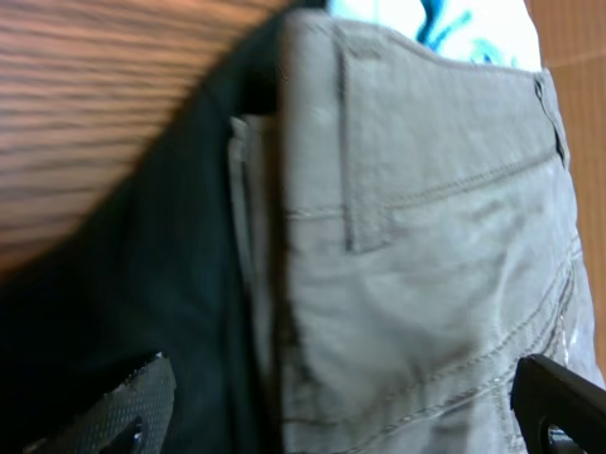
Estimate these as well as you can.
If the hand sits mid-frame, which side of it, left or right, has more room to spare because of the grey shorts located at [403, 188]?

left

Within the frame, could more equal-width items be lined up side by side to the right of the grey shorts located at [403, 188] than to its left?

no

